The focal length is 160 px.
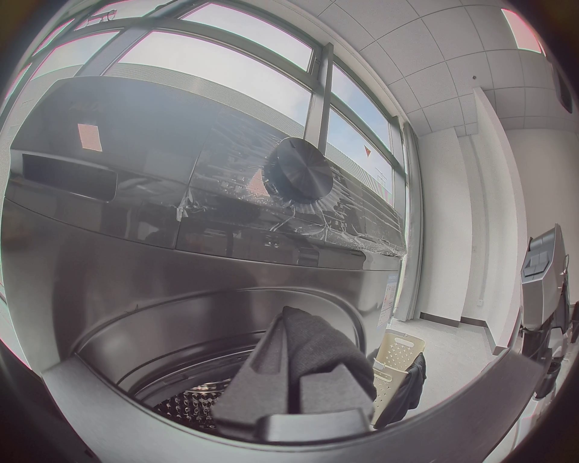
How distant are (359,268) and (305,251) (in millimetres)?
97

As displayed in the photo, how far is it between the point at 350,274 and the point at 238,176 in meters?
0.160

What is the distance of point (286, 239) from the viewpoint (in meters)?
0.125

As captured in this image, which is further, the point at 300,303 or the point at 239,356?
the point at 300,303

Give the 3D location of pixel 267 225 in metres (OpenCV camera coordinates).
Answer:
(-0.016, -0.005, 0.115)

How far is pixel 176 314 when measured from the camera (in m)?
0.088

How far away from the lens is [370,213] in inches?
7.94

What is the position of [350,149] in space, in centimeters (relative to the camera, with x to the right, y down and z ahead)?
(55.4, -74.7, 125.6)

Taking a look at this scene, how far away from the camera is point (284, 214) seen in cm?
11.9

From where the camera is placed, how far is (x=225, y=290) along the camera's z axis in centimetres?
10.3

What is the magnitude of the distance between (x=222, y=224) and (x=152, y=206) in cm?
4.5

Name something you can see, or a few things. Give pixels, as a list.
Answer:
- dark fabric [319, 344]

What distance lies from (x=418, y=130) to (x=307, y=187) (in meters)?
3.191

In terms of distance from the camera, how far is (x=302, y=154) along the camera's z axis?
0.122m

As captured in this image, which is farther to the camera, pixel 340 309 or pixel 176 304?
pixel 340 309

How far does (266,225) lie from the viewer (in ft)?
0.375

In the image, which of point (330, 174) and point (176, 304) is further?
point (330, 174)

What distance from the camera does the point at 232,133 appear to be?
10.2cm
